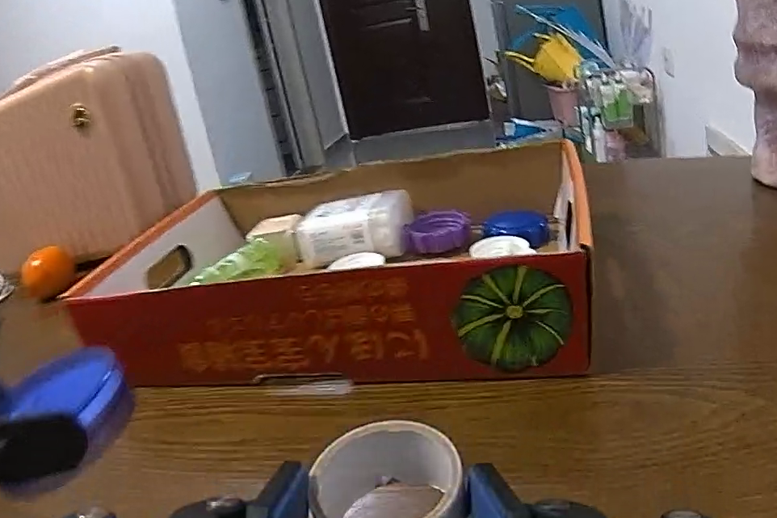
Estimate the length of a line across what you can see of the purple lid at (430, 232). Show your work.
Real size ≈ 5.1 cm
Edges: (405, 232), (470, 232)
Size in the image = 470 - 405 = 65 px
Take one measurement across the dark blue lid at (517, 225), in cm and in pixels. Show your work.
Real size ≈ 5.0 cm
Edges: (487, 219), (549, 233)
Size in the image = sqrt((549 - 487)^2 + (233 - 219)^2) = 64 px
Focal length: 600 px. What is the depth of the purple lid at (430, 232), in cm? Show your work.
Distance from the camera = focal length * real size / size in the image = 600 * 5.1 / 65 = 47.1 cm
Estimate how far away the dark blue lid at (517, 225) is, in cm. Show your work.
Distance from the camera = focal length * real size / size in the image = 600 * 5.0 / 64 = 46.9 cm
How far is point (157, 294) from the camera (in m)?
0.333
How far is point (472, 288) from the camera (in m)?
0.286
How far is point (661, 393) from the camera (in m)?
0.275
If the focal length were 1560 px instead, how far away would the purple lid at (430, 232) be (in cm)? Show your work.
Distance from the camera = focal length * real size / size in the image = 1560 * 5.1 / 65 = 122.4 cm
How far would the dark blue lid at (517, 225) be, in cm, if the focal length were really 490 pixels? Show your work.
Distance from the camera = focal length * real size / size in the image = 490 * 5.0 / 64 = 38.3 cm
